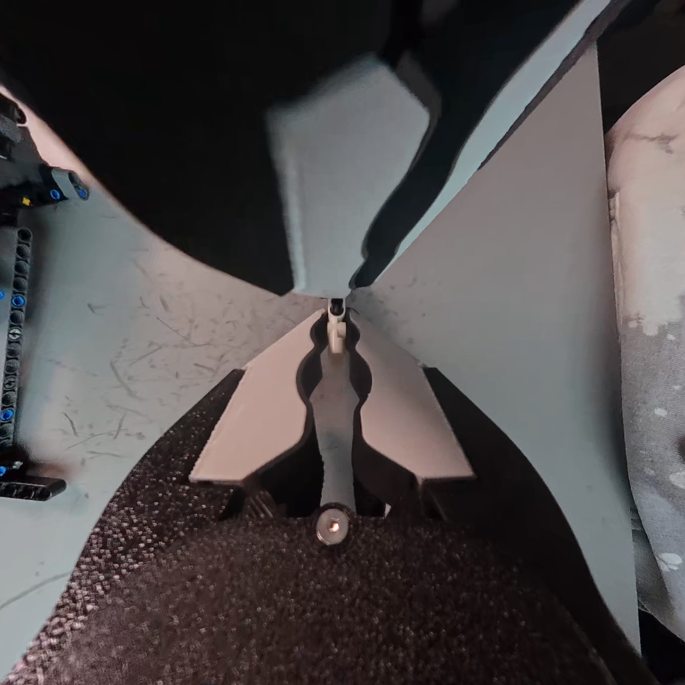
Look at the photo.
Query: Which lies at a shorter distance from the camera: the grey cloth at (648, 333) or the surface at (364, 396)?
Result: the surface at (364, 396)
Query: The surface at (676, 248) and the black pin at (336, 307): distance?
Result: about 6.3 inches
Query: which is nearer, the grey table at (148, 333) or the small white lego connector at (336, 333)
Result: the small white lego connector
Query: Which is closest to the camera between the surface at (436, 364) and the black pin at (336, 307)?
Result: the black pin at (336, 307)
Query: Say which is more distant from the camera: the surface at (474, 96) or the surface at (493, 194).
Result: the surface at (493, 194)
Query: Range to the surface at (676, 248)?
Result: about 5.2 inches
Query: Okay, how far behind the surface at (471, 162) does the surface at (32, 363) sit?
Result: about 3.3 inches
